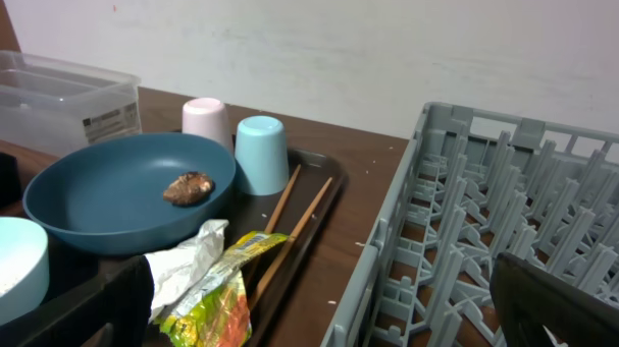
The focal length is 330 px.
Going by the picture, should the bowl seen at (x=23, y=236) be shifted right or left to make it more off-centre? left
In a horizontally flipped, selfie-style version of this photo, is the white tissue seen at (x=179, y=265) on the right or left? right
